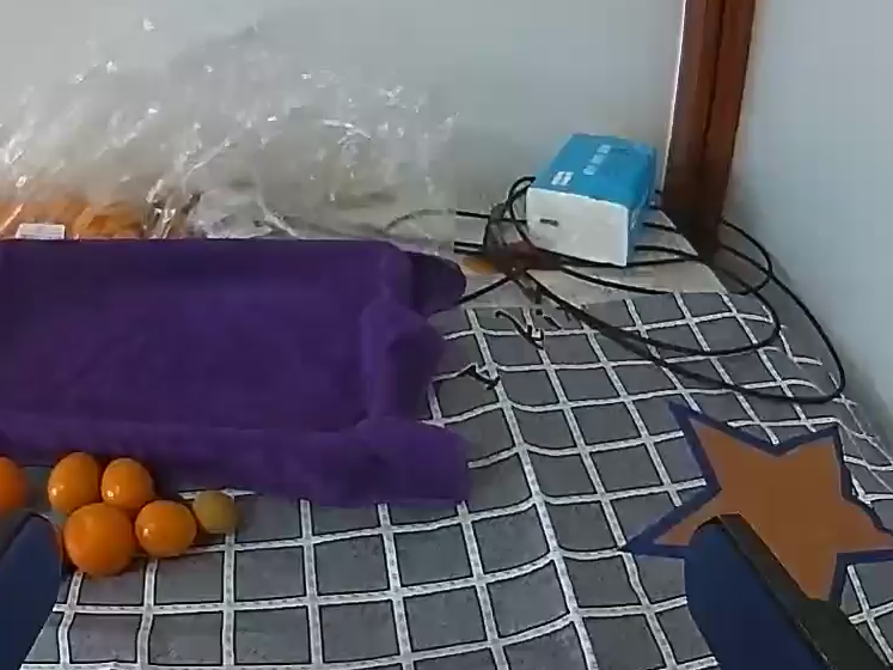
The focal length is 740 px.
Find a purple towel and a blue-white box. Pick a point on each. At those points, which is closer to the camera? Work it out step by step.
Purple towel: pixel (282, 367), depth ≈ 49.1 cm
Blue-white box: pixel (587, 200), depth ≈ 57.4 cm
Comparison: 49.1 < 57.4
Answer: purple towel
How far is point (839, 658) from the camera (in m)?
0.066
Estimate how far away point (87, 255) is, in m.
0.569
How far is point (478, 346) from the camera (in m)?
0.503
